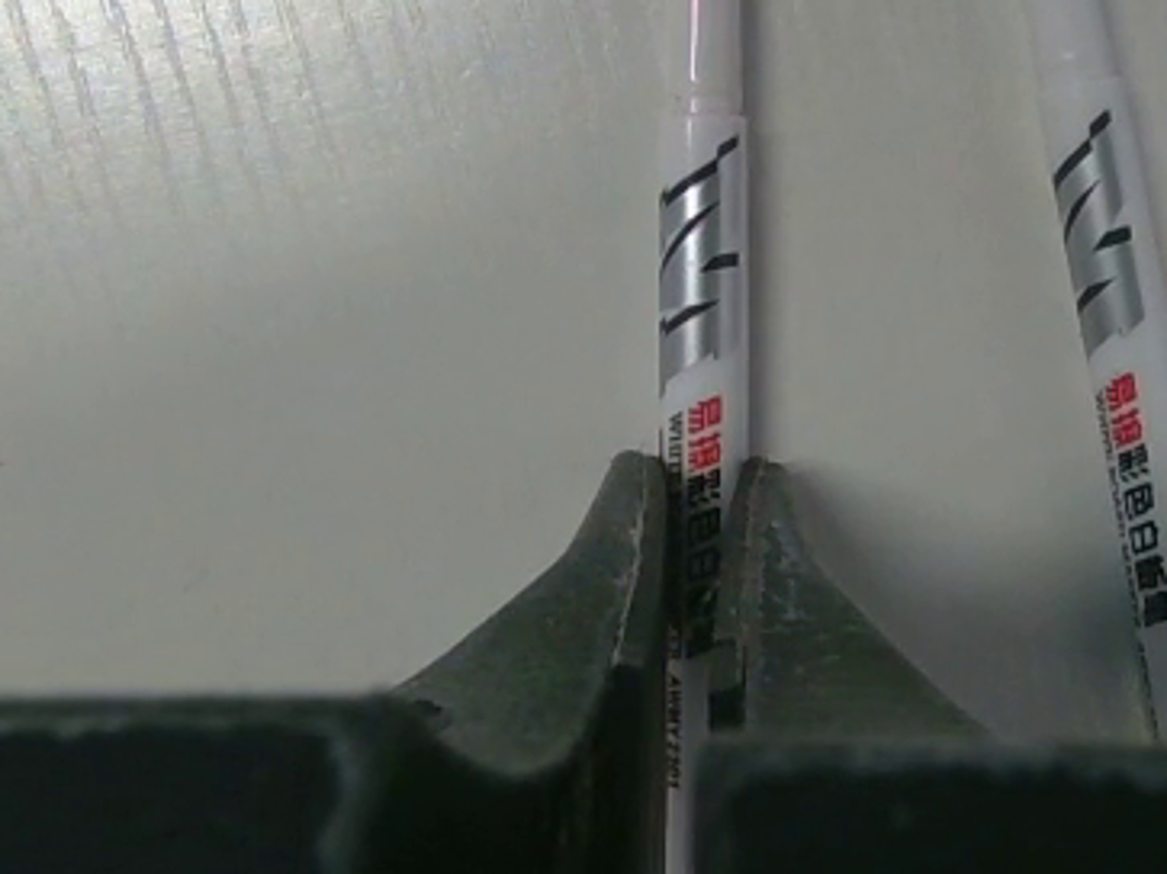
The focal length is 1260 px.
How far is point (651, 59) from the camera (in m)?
0.14
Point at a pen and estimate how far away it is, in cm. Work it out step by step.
Pixel: (1088, 117)
Opposite edges: (1070, 281), (1162, 264)
Size in pixels = sqrt((1162 - 1070)**2 + (281 - 264)**2) = 94 px
Actual size ~ 1.1 cm
Distance from the camera = focal length * actual size / size in pixels = 1260 * 1.1 / 94 = 14.7 cm
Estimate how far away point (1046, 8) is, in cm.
14.4
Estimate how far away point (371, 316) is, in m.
0.15
